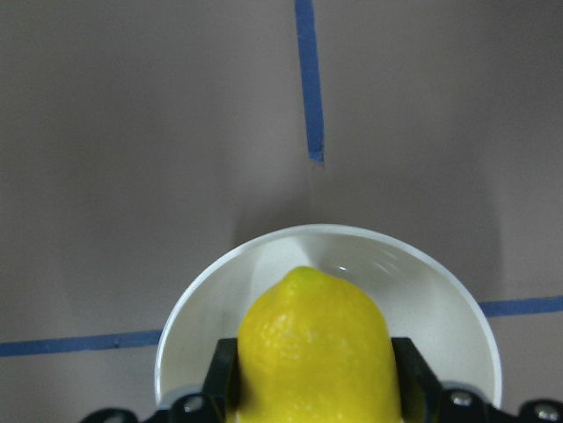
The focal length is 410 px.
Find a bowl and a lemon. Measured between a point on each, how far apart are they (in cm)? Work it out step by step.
Bowl: pixel (427, 306), depth ≈ 22.5 cm
Lemon: pixel (318, 359), depth ≈ 12.7 cm
Difference across the image ≈ 6.9 cm
Depth difference = 22.5 - 12.7 = 9.8 cm
Distance = √(difference across the image² + depth difference²) = √(6.9² + 9.8²) = 12.0 cm
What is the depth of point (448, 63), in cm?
21.5
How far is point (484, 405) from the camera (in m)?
0.11
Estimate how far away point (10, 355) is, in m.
0.27
